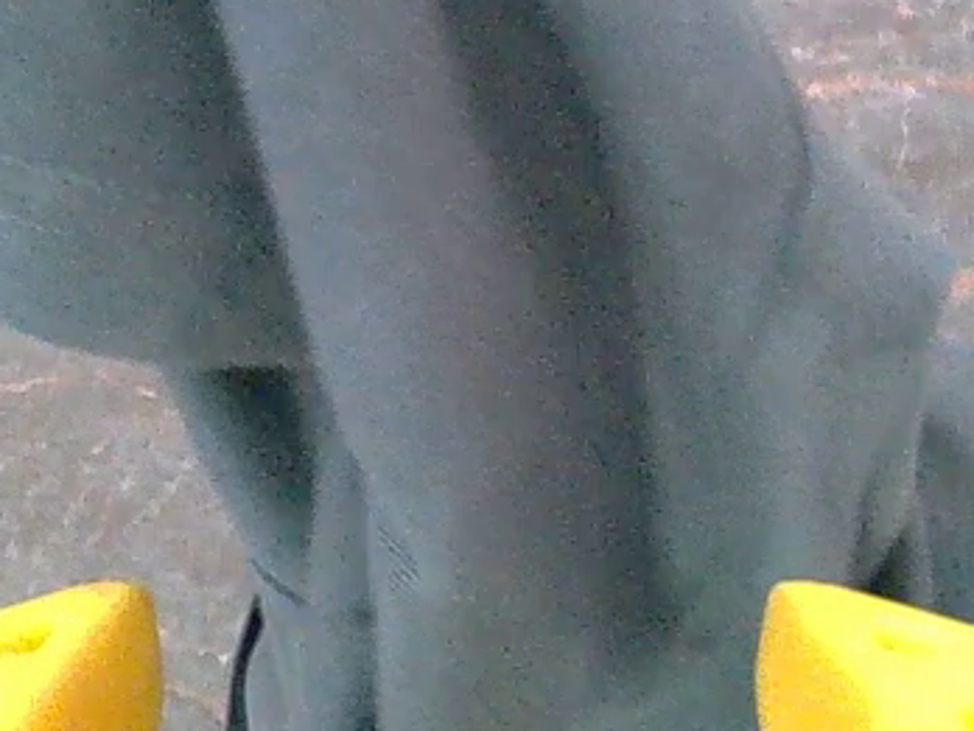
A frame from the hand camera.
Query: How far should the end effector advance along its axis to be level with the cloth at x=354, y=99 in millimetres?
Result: In the pointing direction, the distance still to close between the jaws and the cloth at x=354, y=99 is 23 mm.
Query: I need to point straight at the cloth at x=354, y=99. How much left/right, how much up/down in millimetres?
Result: Before approaching the cloth at x=354, y=99, the arm must first move 9 mm left and 40 mm up.
